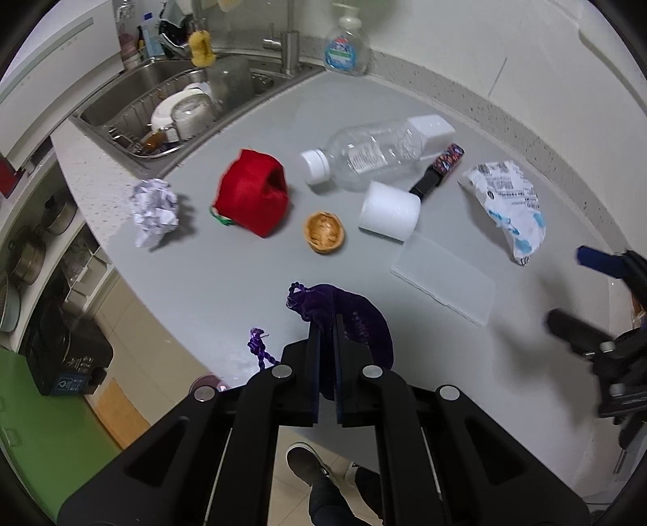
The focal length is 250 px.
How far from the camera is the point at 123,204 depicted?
22.6 cm

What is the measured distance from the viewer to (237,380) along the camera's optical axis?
166 millimetres

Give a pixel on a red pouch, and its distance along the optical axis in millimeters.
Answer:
(253, 198), 182 millimeters

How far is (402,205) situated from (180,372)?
1089 mm

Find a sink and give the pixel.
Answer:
(134, 105)

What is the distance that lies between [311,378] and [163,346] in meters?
1.145

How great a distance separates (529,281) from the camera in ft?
0.724

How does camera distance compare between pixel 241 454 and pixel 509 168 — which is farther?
pixel 509 168

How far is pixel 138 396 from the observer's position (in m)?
0.781

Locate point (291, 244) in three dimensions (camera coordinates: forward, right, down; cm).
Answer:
(21.8, -2.8, -1.6)

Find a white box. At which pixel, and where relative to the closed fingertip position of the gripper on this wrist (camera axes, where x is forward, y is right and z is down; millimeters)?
[433, 128], offset (131, 141, -206)

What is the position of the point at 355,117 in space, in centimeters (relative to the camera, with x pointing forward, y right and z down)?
(31.1, 4.6, -20.6)

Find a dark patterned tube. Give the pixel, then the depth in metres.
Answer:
(439,168), 0.248 metres

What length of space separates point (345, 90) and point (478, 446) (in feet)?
1.513

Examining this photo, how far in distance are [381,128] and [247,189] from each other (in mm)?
146

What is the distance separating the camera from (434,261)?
0.221m

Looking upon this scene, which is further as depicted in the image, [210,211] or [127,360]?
[127,360]

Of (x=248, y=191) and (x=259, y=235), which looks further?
(x=259, y=235)

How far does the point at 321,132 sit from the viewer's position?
0.950ft

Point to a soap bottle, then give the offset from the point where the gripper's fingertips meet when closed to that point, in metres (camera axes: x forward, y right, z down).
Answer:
(347, 49), offset (0.200, 0.044, -0.427)

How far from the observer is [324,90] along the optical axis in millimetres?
346

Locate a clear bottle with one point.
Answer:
[364,156]

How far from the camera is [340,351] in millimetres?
87
